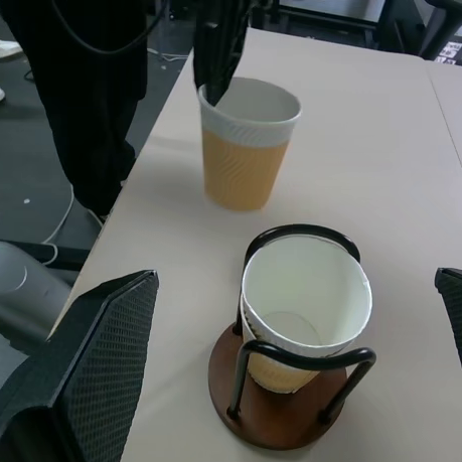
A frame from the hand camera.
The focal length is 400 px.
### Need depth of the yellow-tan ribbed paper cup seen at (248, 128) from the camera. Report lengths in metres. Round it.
roughly 0.27 m

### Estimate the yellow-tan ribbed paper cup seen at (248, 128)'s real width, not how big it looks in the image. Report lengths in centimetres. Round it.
roughly 6 cm

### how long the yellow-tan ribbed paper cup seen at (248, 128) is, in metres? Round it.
roughly 0.11 m

